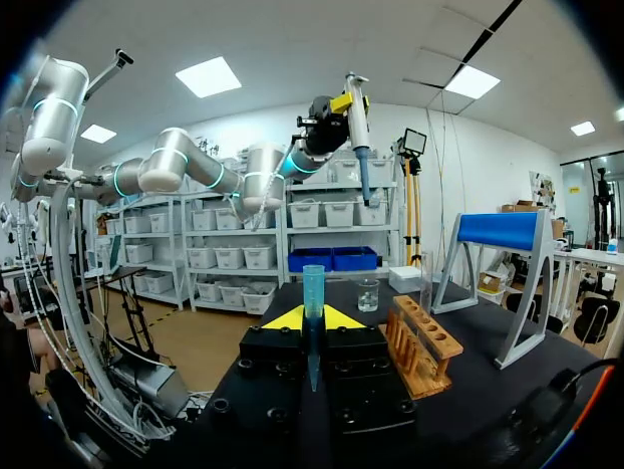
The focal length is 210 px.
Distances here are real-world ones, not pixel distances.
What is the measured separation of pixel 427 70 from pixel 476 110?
1.309 meters

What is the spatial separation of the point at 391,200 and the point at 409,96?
57.95 inches

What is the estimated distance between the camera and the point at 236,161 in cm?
207.7

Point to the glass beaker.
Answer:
(367, 294)

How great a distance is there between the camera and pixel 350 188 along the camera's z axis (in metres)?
2.051

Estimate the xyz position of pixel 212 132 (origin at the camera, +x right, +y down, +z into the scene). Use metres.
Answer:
(-1.459, -1.478, 2.574)

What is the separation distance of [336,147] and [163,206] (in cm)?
317.4

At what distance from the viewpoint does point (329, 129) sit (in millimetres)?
359

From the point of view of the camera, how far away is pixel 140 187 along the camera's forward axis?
44.2 cm

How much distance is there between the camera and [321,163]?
1.598 feet

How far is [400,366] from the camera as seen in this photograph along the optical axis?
0.938ft

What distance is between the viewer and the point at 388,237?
2407mm

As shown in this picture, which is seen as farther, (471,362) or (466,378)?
(471,362)

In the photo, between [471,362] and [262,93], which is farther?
[262,93]

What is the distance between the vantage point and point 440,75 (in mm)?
1550

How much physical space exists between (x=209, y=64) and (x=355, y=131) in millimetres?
2165

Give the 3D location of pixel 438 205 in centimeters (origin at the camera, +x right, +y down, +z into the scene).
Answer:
(168.1, -38.0, 242.8)

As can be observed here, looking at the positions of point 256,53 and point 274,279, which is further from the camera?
point 274,279
